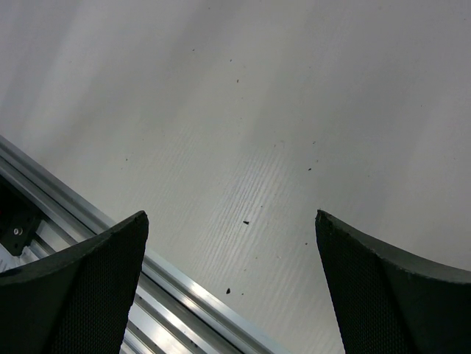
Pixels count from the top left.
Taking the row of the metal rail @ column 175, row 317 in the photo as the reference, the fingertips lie above it.
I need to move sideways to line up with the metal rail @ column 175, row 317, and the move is 2.3 inches to the left.
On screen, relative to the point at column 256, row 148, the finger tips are lower.
